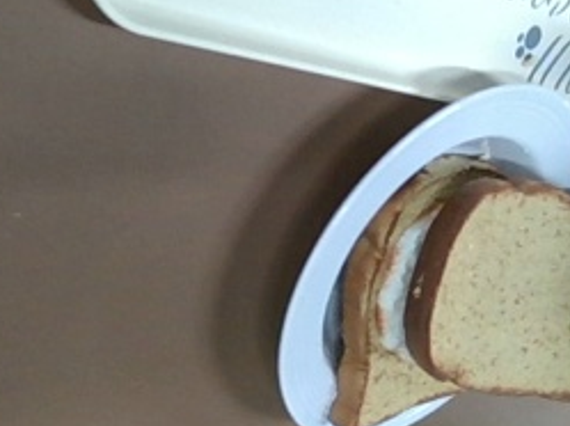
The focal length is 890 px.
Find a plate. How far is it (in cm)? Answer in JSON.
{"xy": [520, 127], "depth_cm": 44.9}
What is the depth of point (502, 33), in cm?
44.8
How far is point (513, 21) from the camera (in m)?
0.448
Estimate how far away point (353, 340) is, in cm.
45.4
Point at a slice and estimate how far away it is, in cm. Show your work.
Location: (511, 257)
Opposite edges: (484, 391), (539, 183)
Apparent span = sqrt((539 - 484)^2 + (391 - 183)^2) = 215 px
Physical span ≈ 11.9 cm
Distance = focal length * physical span / apparent span = 890 * 11.9 / 215 = 49.3 cm
